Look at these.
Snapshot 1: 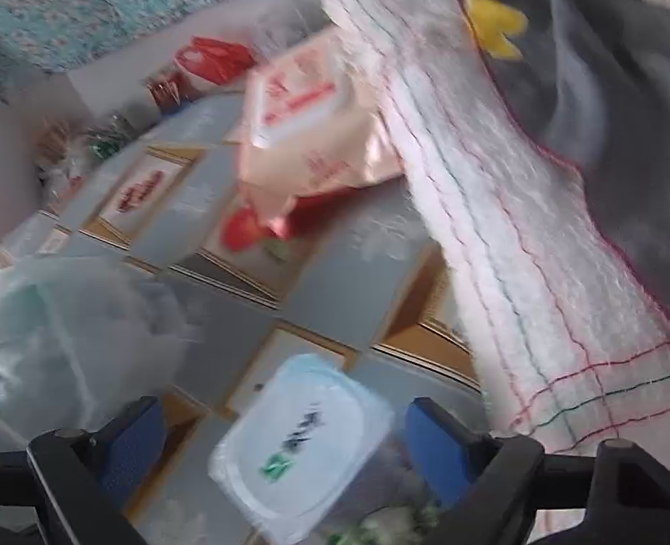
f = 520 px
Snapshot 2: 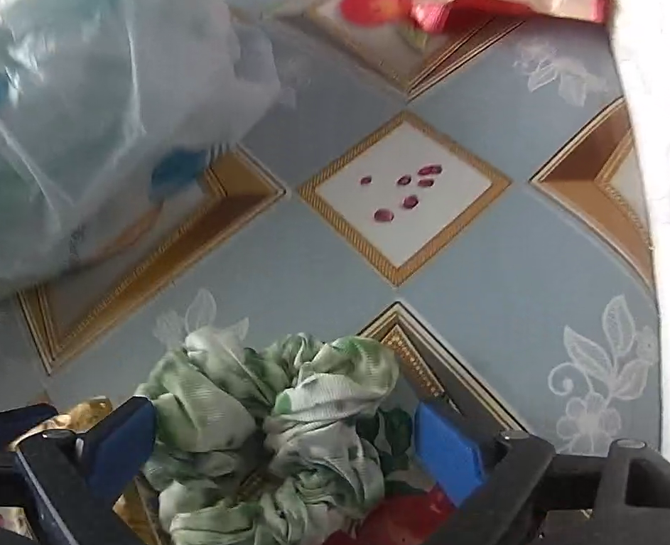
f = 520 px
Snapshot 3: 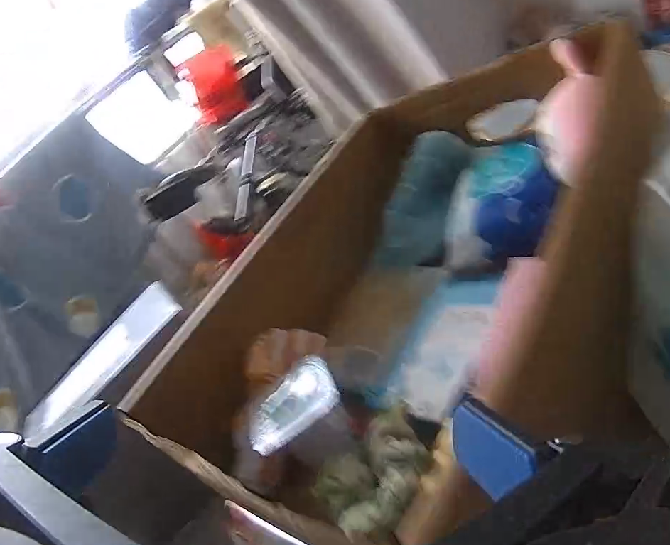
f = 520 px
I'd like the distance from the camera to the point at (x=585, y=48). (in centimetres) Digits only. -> 34.7
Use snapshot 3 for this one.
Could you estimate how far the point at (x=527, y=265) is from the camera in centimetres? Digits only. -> 35.2
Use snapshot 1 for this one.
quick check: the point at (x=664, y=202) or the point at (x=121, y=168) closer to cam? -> point at (x=664, y=202)
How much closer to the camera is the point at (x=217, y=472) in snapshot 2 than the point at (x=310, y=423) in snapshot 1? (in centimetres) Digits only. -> 5.2
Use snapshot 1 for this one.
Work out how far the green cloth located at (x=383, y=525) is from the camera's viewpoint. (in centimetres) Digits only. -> 16.2
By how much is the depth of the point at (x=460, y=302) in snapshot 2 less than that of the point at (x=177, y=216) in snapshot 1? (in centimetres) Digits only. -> 24.0
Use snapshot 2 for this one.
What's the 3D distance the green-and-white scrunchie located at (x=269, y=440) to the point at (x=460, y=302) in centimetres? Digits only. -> 8.9
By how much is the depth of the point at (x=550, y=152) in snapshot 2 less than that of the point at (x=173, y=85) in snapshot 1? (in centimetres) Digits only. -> 154.2
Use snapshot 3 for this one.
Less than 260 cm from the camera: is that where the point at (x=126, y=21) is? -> yes
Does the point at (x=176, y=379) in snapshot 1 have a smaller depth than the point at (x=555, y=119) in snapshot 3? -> yes
